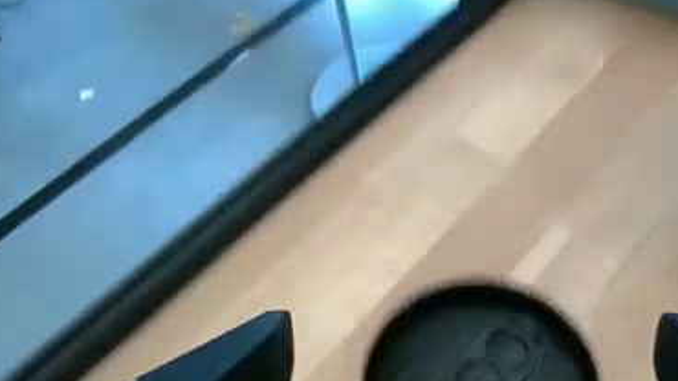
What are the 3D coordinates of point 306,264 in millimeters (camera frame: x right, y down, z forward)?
(-18, 44, 354)

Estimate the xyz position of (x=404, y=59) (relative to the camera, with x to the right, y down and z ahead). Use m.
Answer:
(0.048, -0.094, 0.436)

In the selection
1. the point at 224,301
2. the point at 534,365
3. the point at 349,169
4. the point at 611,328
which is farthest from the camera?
the point at 349,169

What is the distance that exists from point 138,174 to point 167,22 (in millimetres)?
723

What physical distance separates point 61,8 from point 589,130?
2412 millimetres

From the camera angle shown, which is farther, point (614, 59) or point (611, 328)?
point (614, 59)

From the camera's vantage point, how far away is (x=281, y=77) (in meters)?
1.87

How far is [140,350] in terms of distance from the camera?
0.34 meters

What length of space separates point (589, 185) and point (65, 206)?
160.3cm

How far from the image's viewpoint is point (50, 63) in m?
2.15

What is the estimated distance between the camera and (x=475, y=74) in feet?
1.42

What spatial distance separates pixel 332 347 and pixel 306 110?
1.47m

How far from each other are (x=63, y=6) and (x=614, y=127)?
242.8 cm

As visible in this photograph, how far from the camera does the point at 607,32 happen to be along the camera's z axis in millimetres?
438

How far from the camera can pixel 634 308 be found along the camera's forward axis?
0.963 ft

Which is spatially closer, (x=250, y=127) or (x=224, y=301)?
(x=224, y=301)

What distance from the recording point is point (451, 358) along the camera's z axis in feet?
0.45

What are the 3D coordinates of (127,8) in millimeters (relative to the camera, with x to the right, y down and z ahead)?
(-758, -655, 2300)

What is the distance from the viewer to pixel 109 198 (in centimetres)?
166.8

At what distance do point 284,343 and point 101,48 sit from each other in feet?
7.41

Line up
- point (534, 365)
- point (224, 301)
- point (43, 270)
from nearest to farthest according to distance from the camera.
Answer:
1. point (534, 365)
2. point (224, 301)
3. point (43, 270)

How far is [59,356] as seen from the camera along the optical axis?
13.03 inches

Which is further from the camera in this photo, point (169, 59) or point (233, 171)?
point (169, 59)
